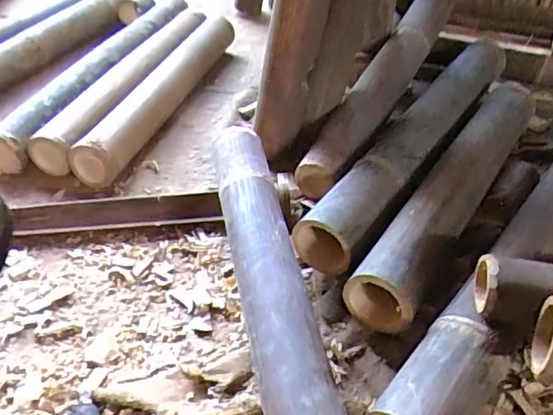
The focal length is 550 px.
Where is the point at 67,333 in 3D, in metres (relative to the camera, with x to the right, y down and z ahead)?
(-0.234, 0.141, 0.613)

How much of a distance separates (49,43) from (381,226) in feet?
2.39

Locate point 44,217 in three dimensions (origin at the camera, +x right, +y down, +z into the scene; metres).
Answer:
(-0.311, 0.013, 0.731)

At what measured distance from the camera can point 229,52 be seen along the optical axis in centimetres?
109.1

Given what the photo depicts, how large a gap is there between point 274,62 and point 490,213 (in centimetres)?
35.1

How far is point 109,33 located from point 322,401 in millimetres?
882

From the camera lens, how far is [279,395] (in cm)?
42.7

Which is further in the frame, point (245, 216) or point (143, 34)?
point (143, 34)

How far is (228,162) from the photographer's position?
0.65 m

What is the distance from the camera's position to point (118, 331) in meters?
0.62

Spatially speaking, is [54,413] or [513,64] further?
[513,64]

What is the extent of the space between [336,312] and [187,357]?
177mm

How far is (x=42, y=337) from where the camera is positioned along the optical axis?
1.999 feet

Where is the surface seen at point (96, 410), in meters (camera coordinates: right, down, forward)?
(-0.174, 0.196, 0.529)

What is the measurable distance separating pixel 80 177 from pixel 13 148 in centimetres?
10.8

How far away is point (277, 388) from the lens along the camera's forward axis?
43.1 centimetres

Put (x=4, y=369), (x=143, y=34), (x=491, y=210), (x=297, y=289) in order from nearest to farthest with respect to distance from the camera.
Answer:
(x=297, y=289) < (x=4, y=369) < (x=491, y=210) < (x=143, y=34)

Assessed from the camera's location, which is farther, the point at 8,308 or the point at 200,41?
the point at 200,41

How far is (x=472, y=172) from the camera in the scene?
706 mm

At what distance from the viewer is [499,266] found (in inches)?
19.29

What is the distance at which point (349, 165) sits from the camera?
736mm

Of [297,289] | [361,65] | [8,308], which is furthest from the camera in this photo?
[361,65]

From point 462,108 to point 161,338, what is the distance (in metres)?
0.57
